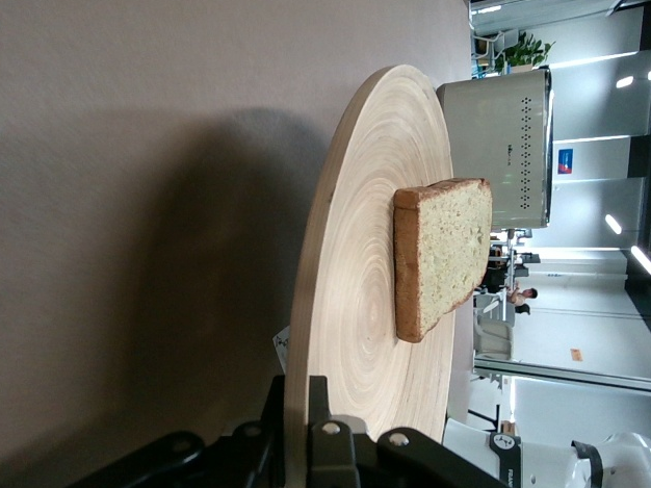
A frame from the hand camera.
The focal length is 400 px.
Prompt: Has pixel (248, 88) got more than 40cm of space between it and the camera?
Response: No.

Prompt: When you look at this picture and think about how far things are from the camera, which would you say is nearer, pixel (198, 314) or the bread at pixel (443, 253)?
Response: pixel (198, 314)

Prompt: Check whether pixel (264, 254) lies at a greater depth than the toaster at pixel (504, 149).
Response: No.

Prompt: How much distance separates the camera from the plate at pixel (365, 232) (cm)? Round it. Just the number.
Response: 23

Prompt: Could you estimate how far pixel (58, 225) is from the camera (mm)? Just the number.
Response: 129

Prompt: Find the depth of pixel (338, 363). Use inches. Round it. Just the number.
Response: 8

